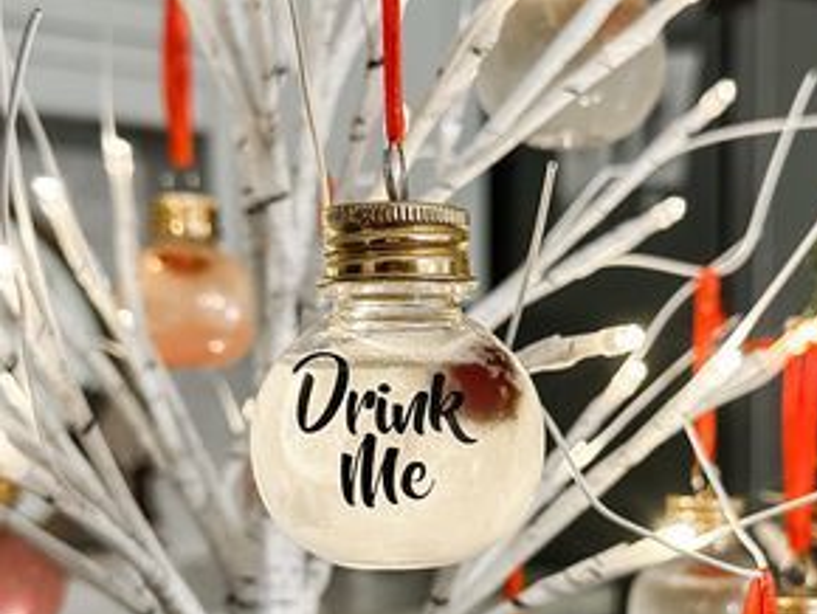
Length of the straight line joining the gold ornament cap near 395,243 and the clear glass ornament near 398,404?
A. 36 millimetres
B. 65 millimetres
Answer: A. 36 millimetres
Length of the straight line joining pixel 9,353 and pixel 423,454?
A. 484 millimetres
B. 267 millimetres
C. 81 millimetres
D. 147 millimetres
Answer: D. 147 millimetres
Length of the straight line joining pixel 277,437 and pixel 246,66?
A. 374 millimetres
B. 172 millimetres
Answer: B. 172 millimetres
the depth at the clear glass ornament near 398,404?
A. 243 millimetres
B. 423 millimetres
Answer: B. 423 millimetres
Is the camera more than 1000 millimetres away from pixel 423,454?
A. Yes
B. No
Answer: B. No
